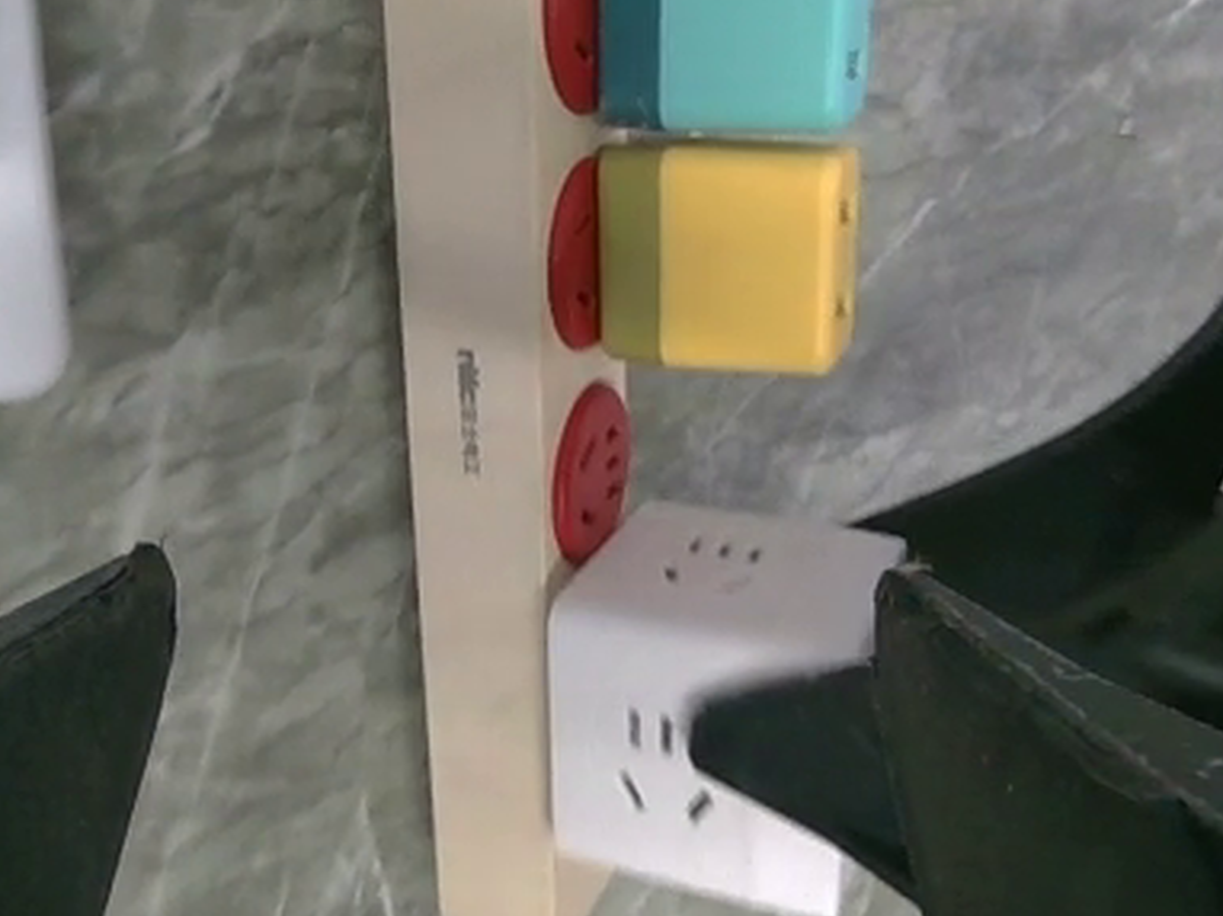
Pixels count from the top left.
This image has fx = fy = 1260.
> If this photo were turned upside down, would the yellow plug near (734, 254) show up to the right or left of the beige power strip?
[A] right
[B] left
B
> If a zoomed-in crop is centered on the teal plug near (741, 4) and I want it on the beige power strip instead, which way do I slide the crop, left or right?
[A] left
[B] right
A
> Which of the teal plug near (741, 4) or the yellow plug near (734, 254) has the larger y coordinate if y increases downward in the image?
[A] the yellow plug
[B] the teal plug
A
